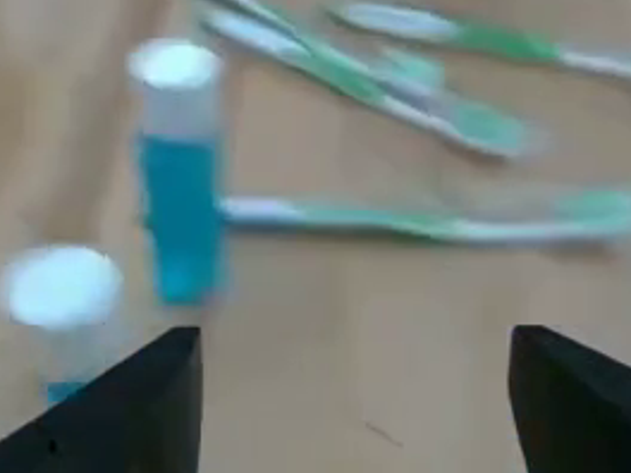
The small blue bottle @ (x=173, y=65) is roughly 2.3 cm across.
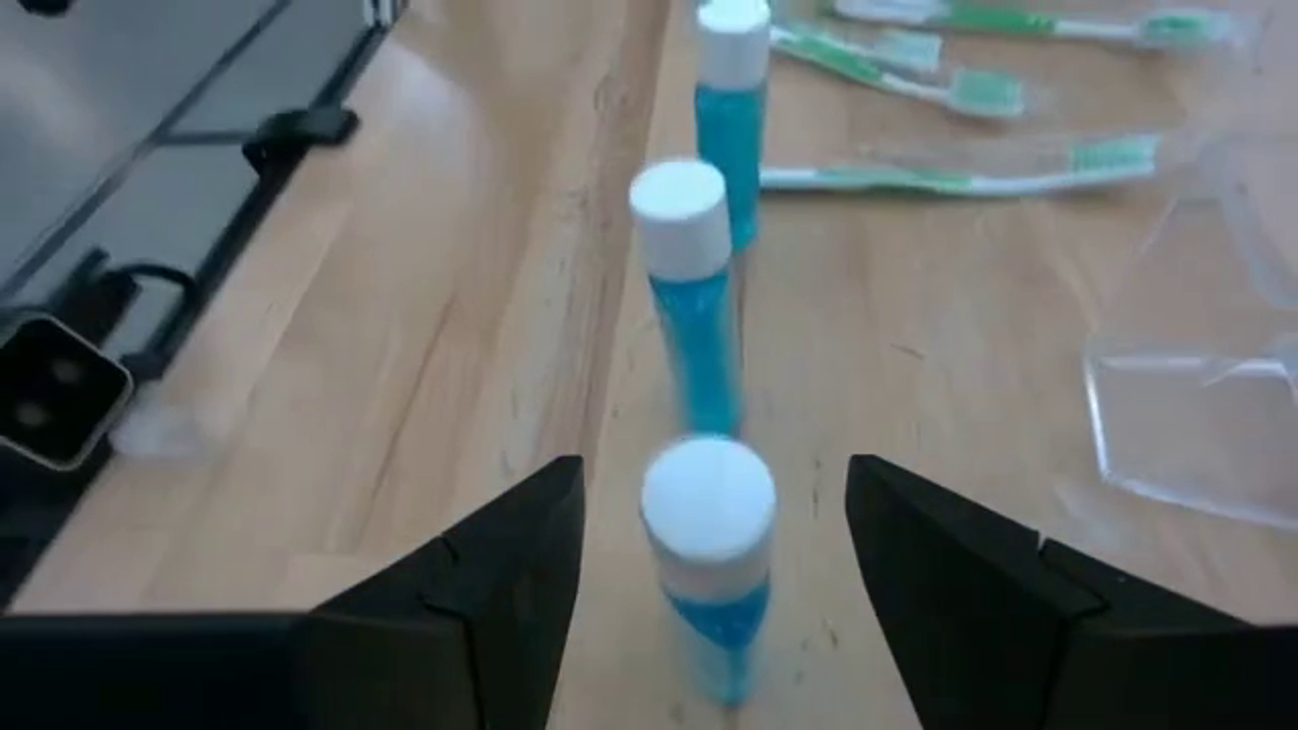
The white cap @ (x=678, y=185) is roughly 2.1 cm across.
